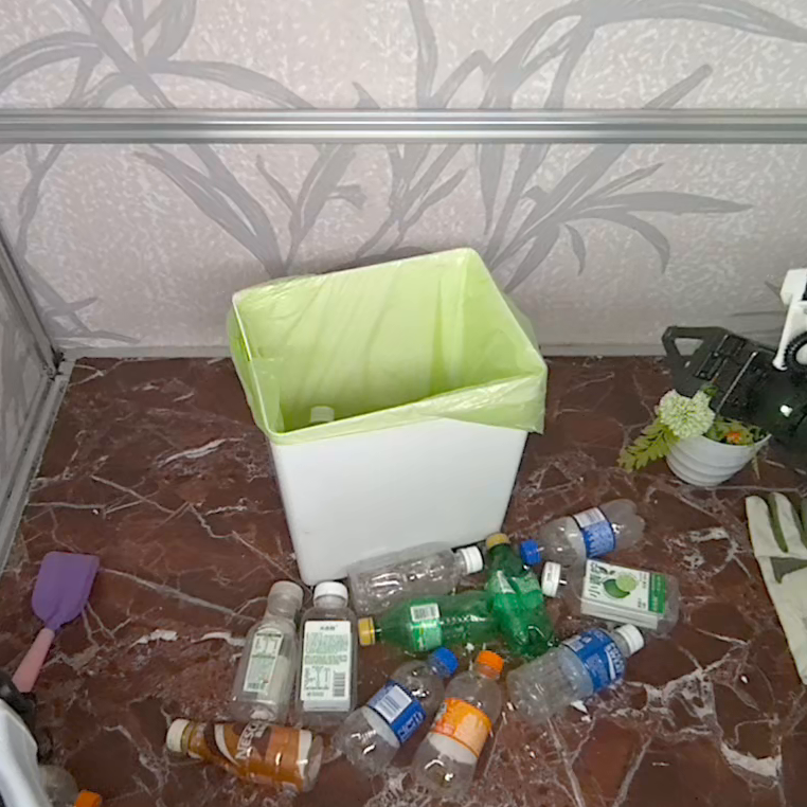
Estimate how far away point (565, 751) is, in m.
0.85
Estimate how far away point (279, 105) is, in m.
0.97
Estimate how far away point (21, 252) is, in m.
1.12
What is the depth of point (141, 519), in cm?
104.8
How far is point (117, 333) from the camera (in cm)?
125.6
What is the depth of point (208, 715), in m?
0.88
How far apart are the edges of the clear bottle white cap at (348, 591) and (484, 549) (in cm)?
17.4
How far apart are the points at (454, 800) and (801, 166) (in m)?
0.91
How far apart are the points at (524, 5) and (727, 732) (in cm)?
84.8
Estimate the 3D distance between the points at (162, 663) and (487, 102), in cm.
79.1
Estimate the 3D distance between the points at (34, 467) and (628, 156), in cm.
92.8
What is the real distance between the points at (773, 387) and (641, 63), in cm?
49.1
